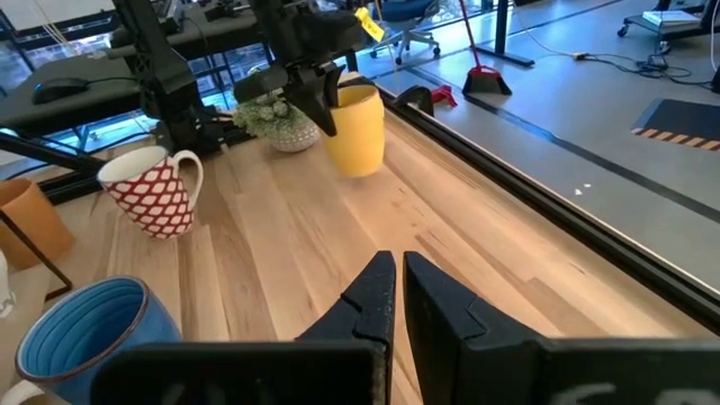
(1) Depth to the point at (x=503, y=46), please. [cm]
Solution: 328.1 cm
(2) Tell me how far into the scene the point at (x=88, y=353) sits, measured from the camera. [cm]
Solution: 29.8 cm
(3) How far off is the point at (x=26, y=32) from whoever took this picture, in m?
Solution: 2.566 m
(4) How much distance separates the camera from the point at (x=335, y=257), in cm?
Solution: 42.2 cm
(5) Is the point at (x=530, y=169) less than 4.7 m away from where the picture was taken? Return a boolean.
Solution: true
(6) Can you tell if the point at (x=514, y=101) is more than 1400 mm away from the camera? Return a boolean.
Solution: true
